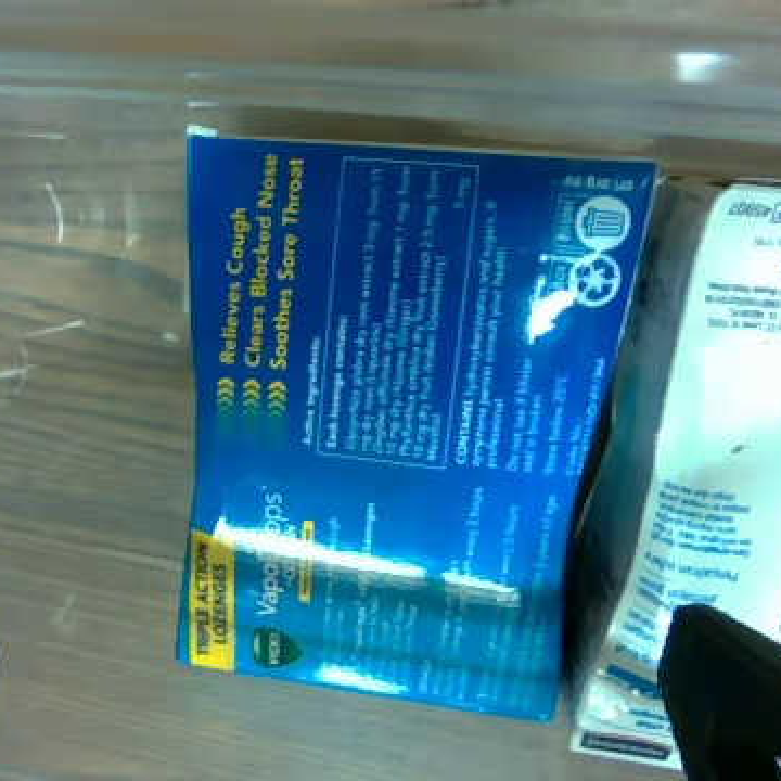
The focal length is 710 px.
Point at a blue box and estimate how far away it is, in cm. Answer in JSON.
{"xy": [413, 274], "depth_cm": 12.3}
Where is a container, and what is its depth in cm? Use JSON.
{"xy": [42, 98], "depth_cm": 16.2}
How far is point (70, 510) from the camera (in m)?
0.196
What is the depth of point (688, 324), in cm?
10.7
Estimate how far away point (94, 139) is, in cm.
16.3
